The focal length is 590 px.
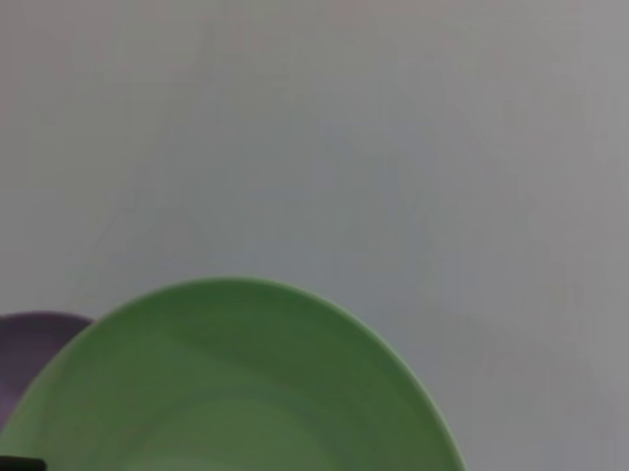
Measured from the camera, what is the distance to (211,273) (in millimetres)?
548

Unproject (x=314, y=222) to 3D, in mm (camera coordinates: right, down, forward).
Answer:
(-6, -14, 554)

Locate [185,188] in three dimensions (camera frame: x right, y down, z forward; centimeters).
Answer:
(-13.1, -4.7, 57.6)

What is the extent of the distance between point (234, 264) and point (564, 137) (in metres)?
0.32

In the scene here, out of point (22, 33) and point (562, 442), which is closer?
point (562, 442)

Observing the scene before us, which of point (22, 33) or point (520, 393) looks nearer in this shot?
point (520, 393)

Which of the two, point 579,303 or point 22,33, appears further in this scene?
point 22,33

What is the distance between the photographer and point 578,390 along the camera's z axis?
0.48 metres

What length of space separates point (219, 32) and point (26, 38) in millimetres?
207

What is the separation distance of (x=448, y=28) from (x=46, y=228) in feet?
1.43

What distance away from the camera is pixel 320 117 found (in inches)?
23.02

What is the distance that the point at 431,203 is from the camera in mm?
545

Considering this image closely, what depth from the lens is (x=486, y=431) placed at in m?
0.48

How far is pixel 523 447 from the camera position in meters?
0.48

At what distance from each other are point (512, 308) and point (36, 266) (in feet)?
1.42

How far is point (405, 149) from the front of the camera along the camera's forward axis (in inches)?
22.19

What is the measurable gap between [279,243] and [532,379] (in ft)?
0.81

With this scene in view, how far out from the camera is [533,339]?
501 mm

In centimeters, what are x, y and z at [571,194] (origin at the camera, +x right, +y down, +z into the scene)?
(22.1, -3.7, 53.1)

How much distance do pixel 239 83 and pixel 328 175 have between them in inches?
5.45

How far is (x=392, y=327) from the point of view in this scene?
20.44 inches
